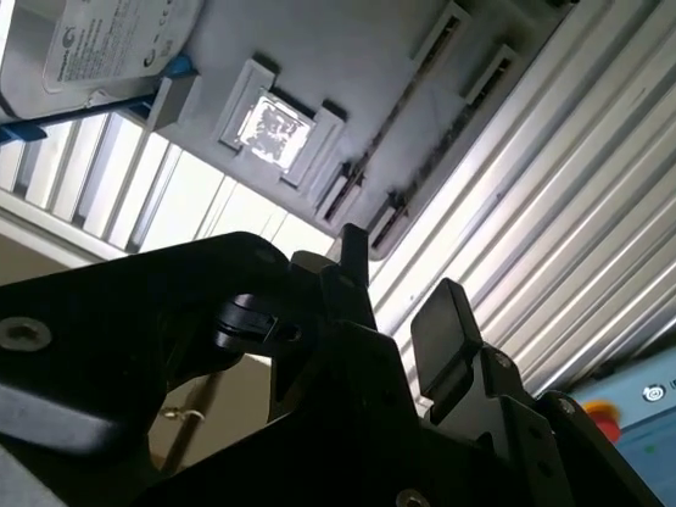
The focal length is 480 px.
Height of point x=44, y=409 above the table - 0.27 m
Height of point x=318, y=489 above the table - 0.27 m
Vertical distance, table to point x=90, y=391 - 0.27 m
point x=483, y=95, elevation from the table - 0.02 m
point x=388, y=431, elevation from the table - 0.26 m
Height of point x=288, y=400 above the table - 0.24 m
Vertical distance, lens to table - 0.32 m
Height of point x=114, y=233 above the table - 0.00 m
